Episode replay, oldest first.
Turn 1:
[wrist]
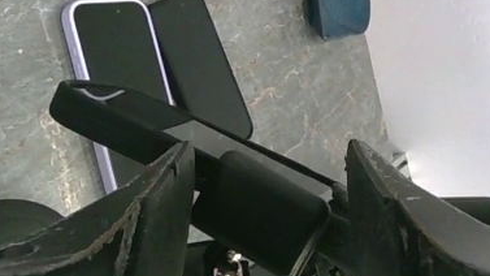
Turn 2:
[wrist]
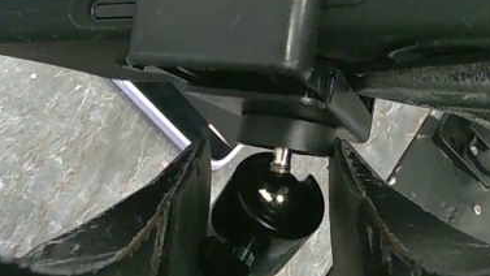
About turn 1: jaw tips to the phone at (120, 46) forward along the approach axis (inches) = 7.3
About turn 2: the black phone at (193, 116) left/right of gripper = left
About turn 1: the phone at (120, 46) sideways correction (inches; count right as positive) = -4.5
